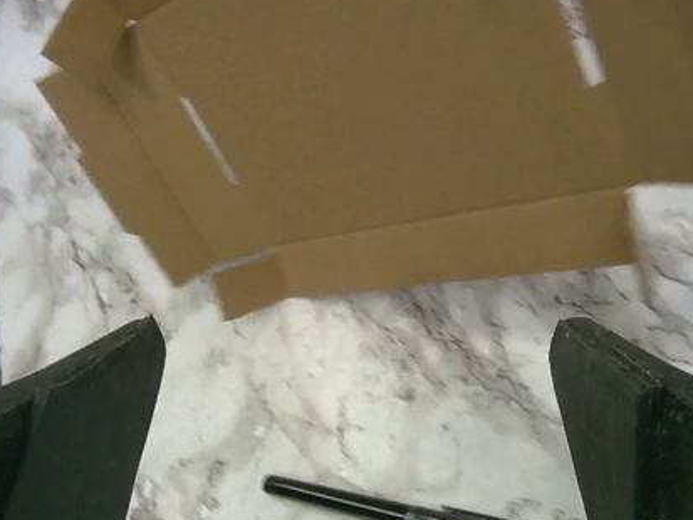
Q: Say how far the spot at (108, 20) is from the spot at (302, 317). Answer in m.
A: approx. 0.171 m
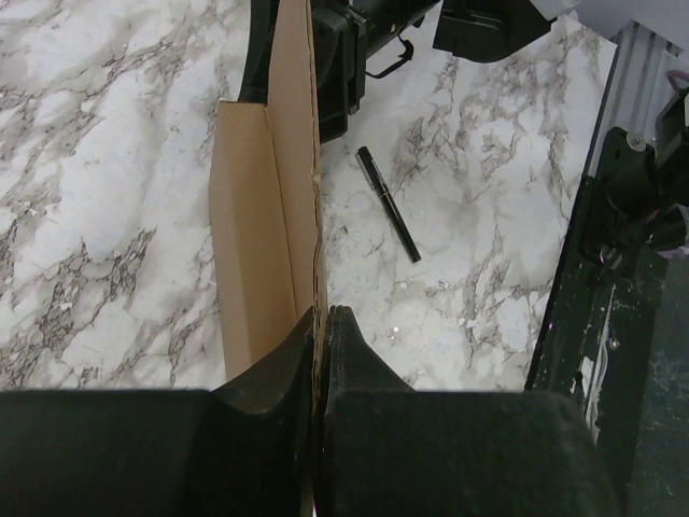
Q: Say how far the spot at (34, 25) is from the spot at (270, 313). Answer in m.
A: approx. 0.390 m
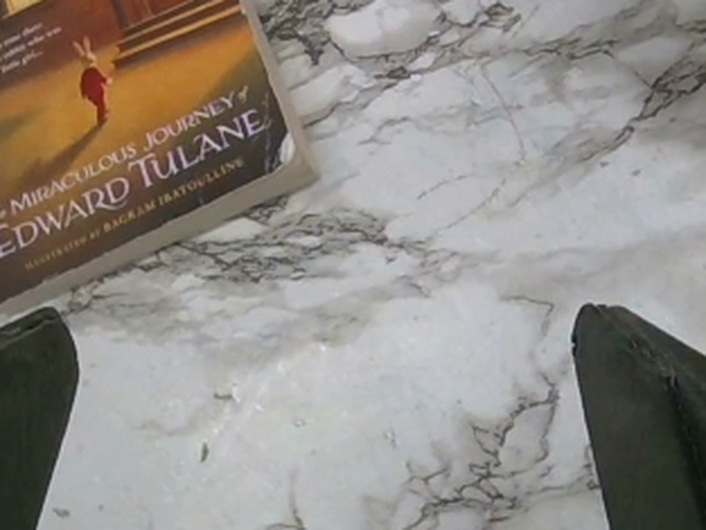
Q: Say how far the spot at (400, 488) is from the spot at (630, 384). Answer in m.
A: approx. 0.182 m
